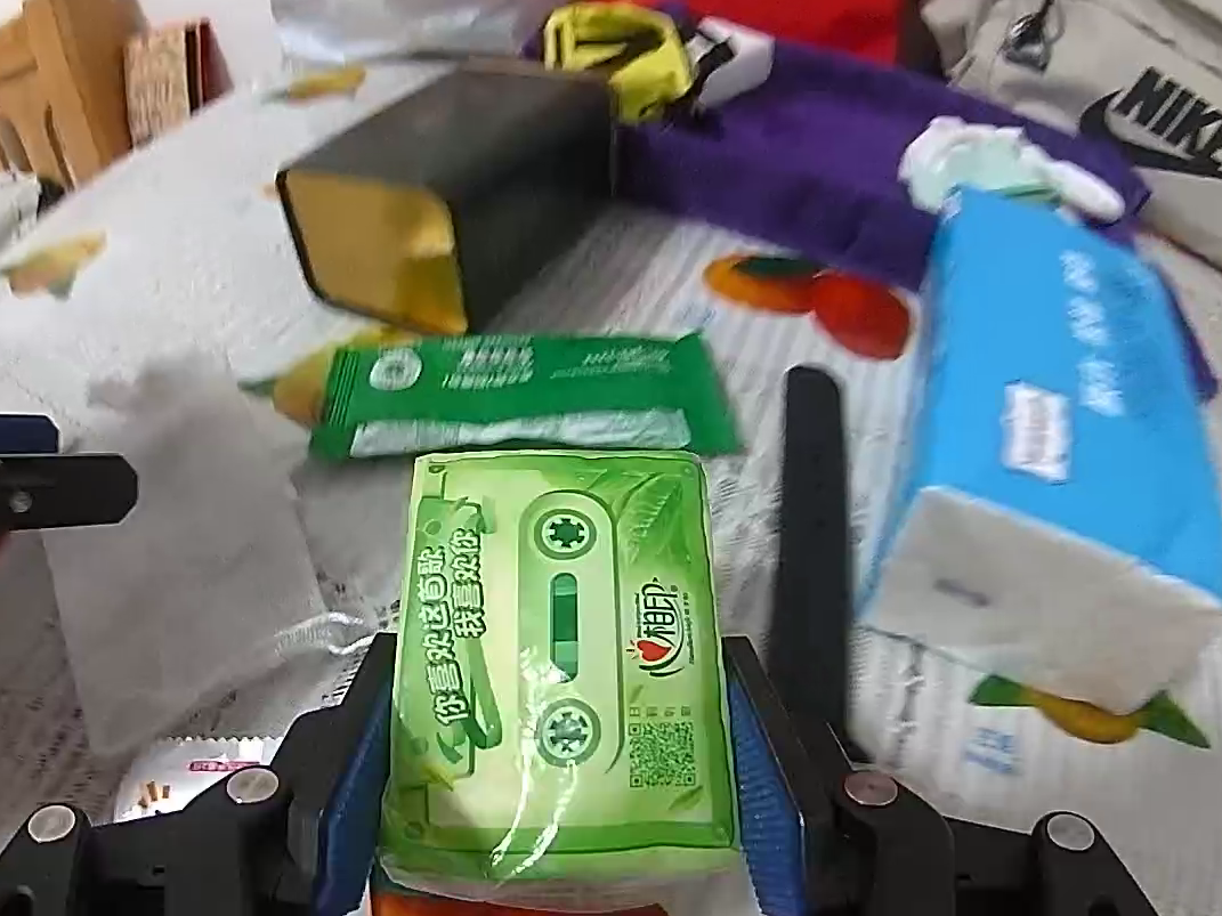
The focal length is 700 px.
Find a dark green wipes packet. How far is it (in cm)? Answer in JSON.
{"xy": [525, 398], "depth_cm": 21.5}
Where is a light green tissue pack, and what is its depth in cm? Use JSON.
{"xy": [559, 655], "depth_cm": 10.3}
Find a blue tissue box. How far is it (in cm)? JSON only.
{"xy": [1061, 450], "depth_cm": 12.3}
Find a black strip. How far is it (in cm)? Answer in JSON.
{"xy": [810, 518], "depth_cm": 18.5}
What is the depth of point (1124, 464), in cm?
11.9
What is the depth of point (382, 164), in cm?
20.4
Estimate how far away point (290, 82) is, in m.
0.463
